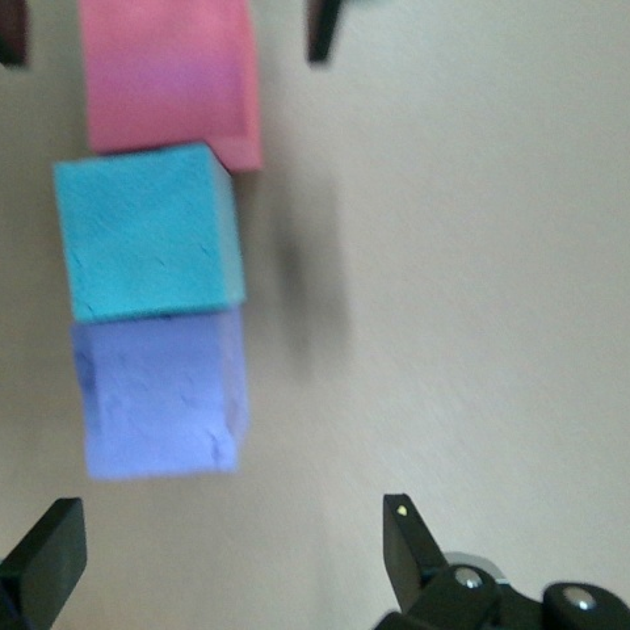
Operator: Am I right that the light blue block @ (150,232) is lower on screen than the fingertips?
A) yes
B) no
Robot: B) no
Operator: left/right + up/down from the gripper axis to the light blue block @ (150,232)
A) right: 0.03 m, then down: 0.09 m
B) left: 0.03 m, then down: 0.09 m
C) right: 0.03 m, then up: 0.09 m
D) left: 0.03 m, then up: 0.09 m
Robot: D) left: 0.03 m, then up: 0.09 m
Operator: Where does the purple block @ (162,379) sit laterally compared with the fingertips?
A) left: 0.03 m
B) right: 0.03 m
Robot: A) left: 0.03 m
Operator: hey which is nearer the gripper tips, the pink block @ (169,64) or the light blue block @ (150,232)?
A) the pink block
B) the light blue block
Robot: B) the light blue block
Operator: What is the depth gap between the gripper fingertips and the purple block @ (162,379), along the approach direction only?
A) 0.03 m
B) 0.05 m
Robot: A) 0.03 m
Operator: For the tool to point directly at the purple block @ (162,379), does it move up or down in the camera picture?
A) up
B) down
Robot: A) up
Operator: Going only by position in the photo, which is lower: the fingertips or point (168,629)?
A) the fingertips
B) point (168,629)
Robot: B) point (168,629)
